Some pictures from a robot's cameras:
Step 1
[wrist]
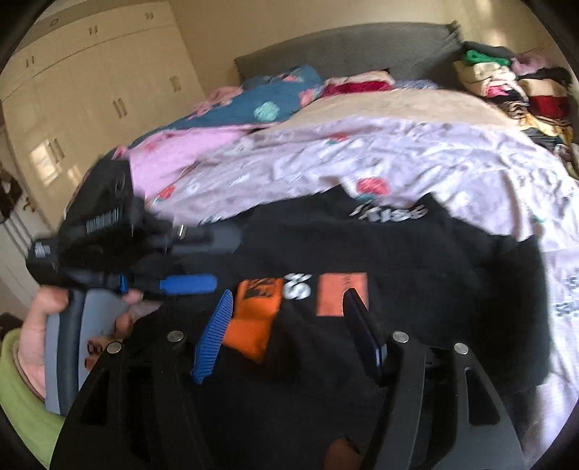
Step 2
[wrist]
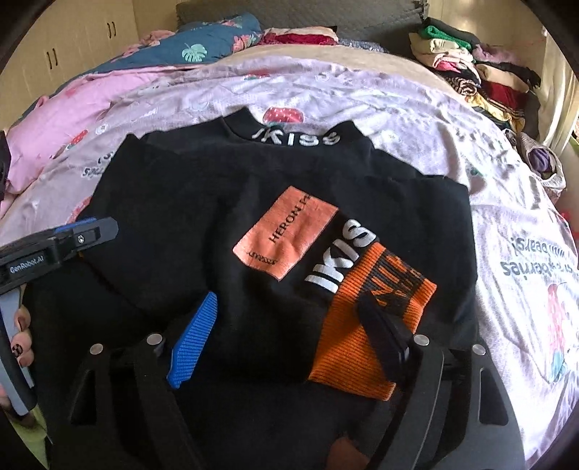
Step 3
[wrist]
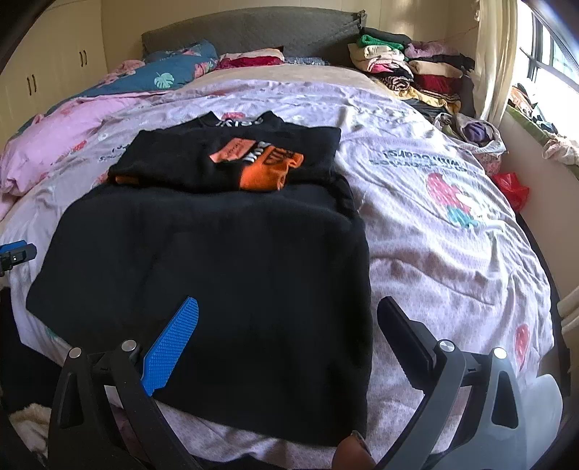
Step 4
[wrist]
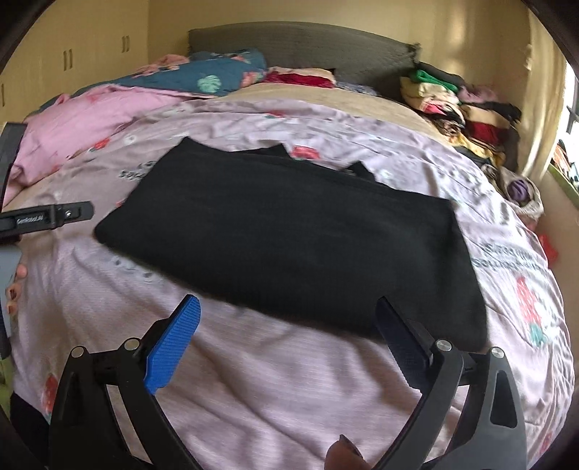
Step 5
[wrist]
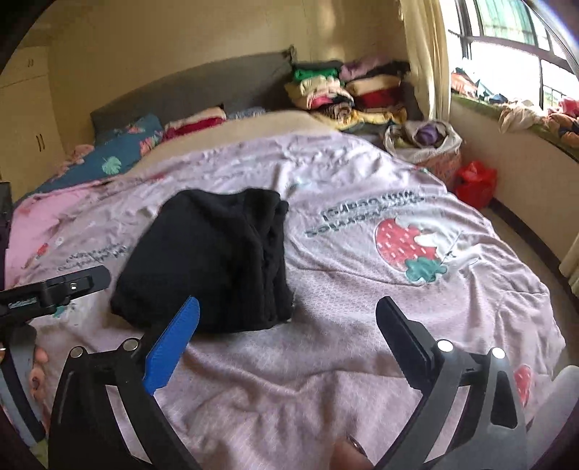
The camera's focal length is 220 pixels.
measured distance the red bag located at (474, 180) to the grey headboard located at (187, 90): 235.5 centimetres
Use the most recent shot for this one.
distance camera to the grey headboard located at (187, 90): 156.1 centimetres
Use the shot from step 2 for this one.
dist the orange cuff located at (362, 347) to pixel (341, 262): 5.1 centimetres
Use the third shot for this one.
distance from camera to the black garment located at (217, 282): 17.2 centimetres
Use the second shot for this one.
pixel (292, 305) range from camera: 11.2 centimetres
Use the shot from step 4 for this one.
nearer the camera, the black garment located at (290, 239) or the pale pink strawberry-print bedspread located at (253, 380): the pale pink strawberry-print bedspread
